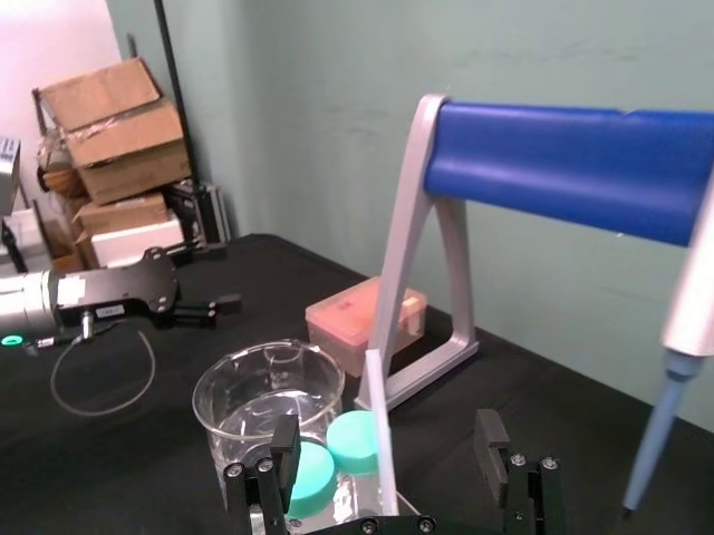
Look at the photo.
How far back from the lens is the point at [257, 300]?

Roughly 62.9 centimeters from the viewpoint.

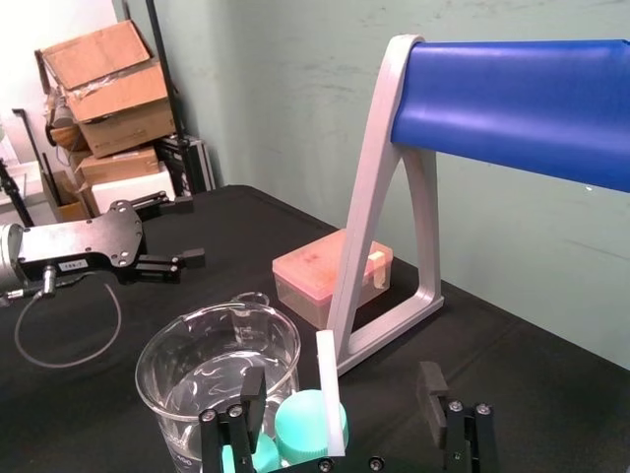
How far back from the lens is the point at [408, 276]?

Roughly 49.1 centimeters from the viewpoint.

